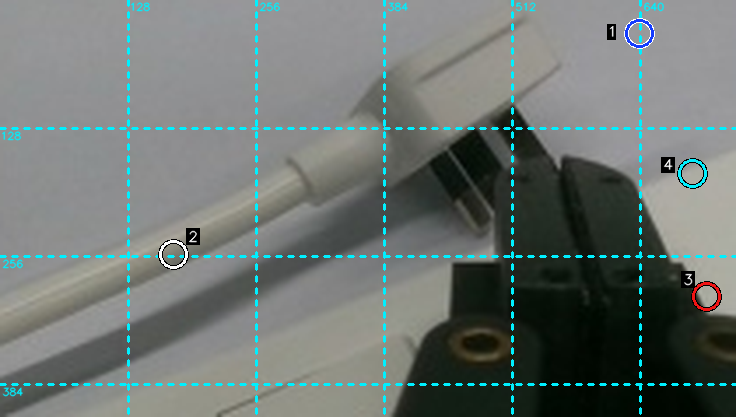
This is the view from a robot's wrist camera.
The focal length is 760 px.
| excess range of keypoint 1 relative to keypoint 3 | 0.067 metres |
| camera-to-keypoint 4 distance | 0.131 metres |
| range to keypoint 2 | 0.132 metres |
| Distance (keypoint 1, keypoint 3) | 0.091 metres |
